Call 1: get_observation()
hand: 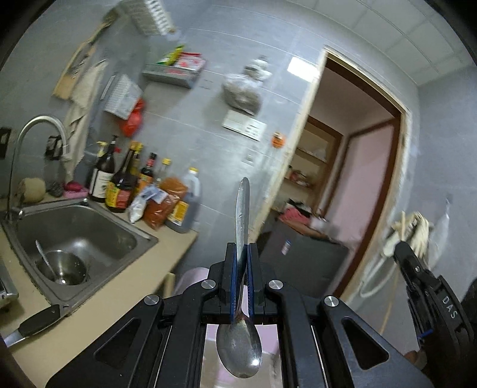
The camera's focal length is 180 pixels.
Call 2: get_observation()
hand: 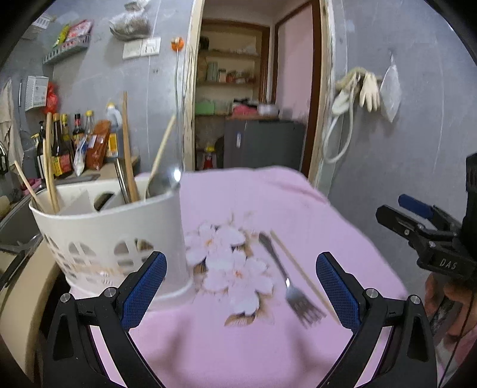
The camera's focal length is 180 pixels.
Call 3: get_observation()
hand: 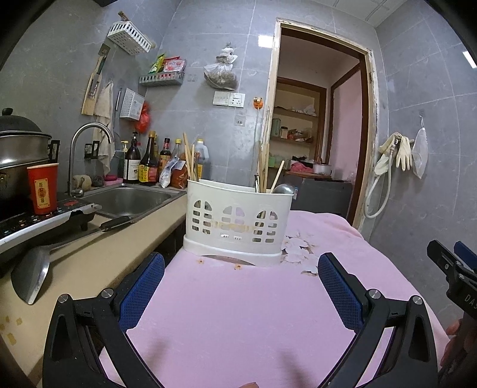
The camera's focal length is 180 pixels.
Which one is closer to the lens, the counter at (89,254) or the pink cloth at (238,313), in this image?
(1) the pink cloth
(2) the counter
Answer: 1
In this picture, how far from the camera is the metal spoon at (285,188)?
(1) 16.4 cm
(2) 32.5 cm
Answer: 2
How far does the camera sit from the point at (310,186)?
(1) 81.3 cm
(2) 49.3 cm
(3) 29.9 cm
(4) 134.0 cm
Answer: 4
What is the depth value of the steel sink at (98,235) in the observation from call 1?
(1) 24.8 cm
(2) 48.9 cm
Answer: 2
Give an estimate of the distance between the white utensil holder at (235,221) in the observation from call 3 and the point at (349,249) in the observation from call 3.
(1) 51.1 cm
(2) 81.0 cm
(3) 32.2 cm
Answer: 3
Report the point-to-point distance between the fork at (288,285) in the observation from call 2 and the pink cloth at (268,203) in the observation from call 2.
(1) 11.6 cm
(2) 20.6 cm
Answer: 2
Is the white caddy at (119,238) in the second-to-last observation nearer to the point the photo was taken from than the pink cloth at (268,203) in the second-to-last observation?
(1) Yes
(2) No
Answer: 1
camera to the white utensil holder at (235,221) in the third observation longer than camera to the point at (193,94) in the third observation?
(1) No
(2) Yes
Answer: 1
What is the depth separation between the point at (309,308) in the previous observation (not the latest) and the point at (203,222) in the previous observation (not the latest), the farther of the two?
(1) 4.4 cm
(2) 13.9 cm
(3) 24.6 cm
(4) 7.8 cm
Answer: 2
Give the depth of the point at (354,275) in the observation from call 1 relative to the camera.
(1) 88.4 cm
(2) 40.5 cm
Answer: 1
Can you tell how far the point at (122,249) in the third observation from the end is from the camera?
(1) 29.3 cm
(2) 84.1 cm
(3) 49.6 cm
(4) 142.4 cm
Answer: 3
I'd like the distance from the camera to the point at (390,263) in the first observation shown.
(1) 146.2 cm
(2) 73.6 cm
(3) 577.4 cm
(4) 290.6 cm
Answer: 2
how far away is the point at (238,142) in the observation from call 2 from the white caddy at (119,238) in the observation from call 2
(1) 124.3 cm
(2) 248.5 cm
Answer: 1
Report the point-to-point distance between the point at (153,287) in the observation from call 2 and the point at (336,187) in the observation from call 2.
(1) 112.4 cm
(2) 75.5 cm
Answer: 1
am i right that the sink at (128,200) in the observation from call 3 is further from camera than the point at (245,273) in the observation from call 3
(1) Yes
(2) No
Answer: 1
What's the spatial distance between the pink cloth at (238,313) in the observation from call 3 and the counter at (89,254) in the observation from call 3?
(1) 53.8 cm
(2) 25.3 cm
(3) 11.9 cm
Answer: 2
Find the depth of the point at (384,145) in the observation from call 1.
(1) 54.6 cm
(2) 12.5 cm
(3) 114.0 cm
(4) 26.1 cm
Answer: 3
